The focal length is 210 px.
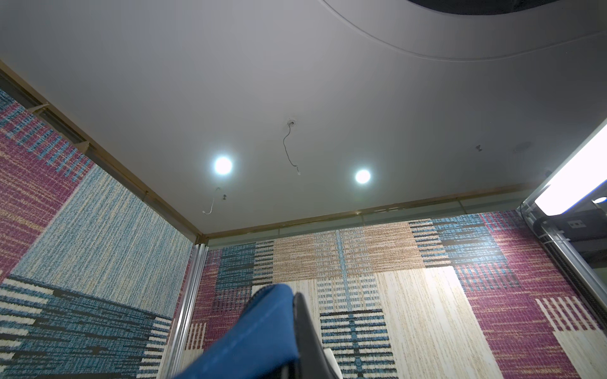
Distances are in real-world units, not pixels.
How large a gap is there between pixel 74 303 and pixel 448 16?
191.3 cm

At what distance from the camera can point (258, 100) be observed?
157.7 cm

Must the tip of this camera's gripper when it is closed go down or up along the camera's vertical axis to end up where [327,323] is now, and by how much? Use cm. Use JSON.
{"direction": "down", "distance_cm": 28.7}

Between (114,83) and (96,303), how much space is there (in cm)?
158.4

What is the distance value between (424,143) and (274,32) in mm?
1521

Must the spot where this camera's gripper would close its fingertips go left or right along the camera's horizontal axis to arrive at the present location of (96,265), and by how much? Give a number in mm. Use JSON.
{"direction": "left", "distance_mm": 405}

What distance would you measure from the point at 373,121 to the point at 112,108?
2017mm

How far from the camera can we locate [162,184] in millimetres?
2239

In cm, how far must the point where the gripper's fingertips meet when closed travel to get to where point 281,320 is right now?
2.7

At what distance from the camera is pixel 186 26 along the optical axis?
4.060 feet

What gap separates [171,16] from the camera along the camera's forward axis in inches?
47.39

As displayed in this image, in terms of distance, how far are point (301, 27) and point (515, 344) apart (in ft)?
4.868

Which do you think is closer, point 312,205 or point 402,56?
point 402,56

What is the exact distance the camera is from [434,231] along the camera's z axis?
618 millimetres

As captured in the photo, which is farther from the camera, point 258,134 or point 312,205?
point 312,205

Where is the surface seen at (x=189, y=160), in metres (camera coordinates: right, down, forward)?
(-0.957, -0.201, 1.997)

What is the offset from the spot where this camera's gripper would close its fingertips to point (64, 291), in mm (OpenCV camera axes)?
(-411, 135, 293)

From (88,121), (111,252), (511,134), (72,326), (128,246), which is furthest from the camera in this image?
(511,134)

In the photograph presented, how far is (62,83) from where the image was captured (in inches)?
57.62

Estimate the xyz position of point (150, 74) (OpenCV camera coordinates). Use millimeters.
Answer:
(-944, -685, 1430)

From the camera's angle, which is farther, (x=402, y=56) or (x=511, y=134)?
(x=511, y=134)

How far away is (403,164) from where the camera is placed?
2.080 meters

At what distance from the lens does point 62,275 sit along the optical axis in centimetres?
38.7

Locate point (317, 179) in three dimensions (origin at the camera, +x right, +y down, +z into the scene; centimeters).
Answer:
(26.7, -4.0, 221.6)

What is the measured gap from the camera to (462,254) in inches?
22.37

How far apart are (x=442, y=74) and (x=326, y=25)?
87.3 cm

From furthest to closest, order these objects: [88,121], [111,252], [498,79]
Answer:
[88,121] → [498,79] → [111,252]
